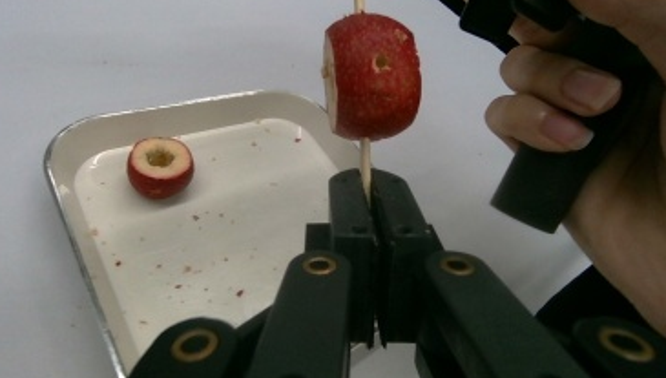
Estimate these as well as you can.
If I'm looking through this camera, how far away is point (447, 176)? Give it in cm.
Roughly 27.8 centimeters.
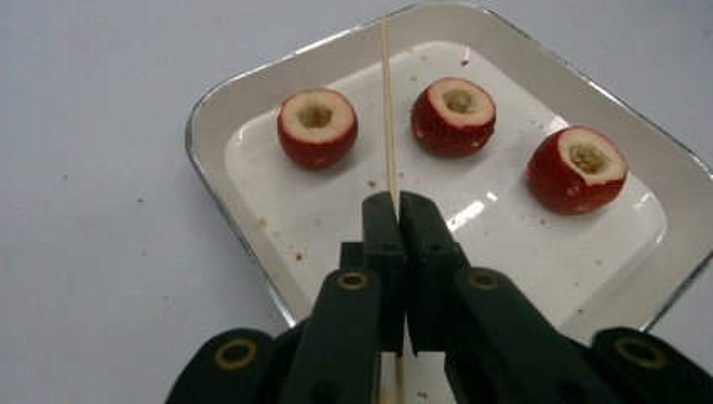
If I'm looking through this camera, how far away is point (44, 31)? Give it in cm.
Roughly 17.8 centimeters.
